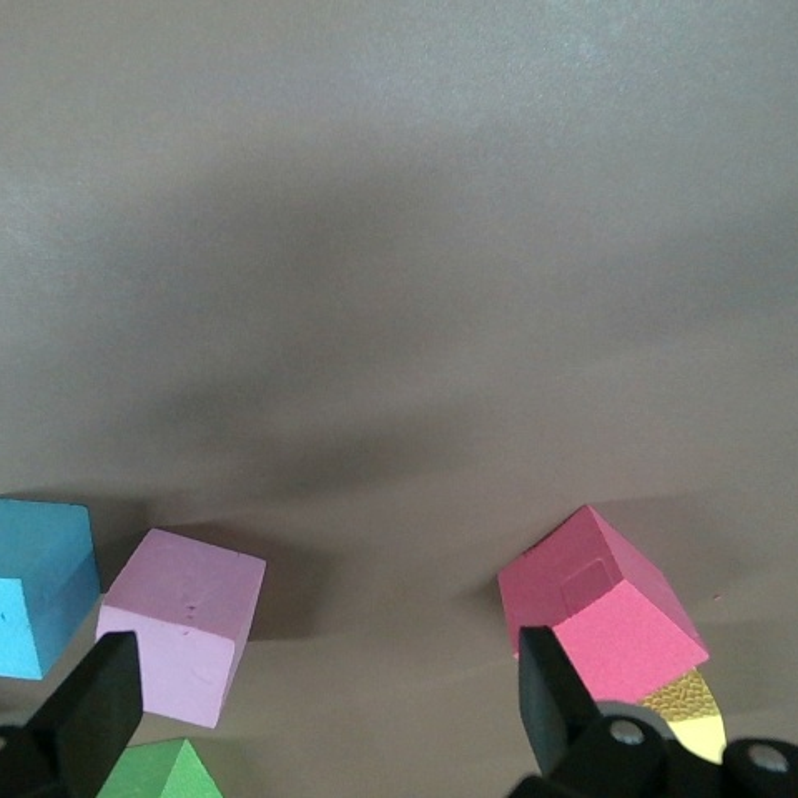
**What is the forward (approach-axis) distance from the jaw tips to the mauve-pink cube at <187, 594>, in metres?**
0.134 metres

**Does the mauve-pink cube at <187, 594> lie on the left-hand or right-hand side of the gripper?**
left

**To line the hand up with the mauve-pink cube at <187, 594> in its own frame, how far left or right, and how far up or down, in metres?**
left: 0.075 metres / down: 0.046 metres

